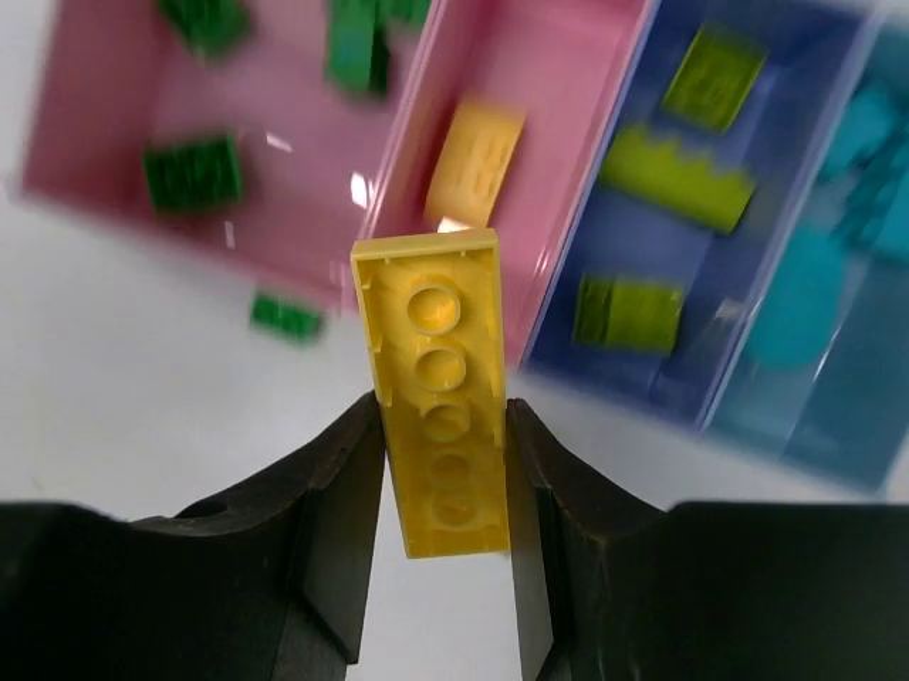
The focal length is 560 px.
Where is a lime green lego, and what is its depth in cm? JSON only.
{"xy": [720, 67], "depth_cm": 24.2}
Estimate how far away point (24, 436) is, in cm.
32.2
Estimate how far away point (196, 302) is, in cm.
30.2
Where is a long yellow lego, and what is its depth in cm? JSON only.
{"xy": [428, 287], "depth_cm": 11.8}
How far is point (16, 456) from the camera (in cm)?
32.4
